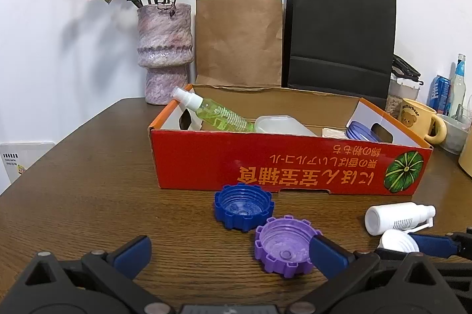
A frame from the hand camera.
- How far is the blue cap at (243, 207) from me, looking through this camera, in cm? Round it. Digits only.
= 23
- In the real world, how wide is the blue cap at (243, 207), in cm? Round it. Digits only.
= 5
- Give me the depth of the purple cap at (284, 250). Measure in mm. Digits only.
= 182
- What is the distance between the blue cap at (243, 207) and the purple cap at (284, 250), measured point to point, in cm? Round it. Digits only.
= 6
